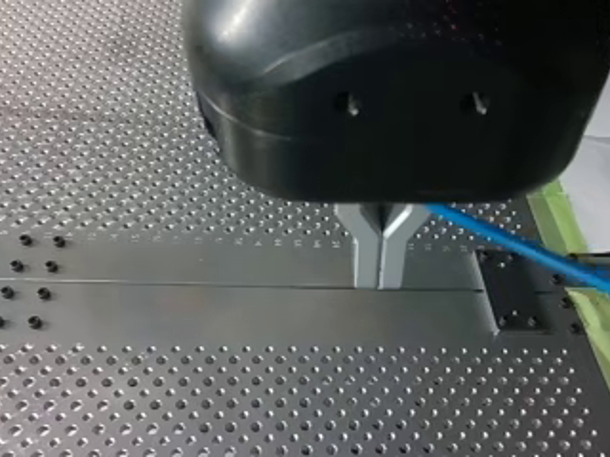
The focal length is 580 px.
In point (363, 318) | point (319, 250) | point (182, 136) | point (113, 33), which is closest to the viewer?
point (363, 318)

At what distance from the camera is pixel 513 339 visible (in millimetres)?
544

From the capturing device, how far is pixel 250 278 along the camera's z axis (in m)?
0.561

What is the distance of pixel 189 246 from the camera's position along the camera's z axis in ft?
1.900

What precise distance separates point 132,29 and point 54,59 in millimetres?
118

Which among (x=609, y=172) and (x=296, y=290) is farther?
(x=609, y=172)

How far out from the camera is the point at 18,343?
495mm

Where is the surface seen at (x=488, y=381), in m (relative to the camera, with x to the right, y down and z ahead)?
(0.166, 0.139, 0.512)

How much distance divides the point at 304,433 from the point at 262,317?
0.378 ft

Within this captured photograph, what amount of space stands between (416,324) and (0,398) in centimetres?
35.5

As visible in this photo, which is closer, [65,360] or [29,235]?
[65,360]

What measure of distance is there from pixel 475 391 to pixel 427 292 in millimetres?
109

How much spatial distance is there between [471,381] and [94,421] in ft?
1.043

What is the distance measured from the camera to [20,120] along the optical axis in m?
0.673

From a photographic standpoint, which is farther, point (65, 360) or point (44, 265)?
point (44, 265)

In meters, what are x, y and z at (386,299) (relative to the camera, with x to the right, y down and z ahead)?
(0.079, 0.070, 0.560)

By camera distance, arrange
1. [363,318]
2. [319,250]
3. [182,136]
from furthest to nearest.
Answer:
1. [182,136]
2. [319,250]
3. [363,318]

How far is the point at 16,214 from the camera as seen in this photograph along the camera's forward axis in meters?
0.586

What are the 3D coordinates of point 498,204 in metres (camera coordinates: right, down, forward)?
(0.225, -0.028, 0.664)

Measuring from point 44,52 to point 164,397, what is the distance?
50.7 centimetres

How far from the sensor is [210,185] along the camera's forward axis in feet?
2.090

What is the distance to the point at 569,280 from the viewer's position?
23.56 inches

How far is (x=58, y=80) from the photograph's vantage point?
72.6 centimetres
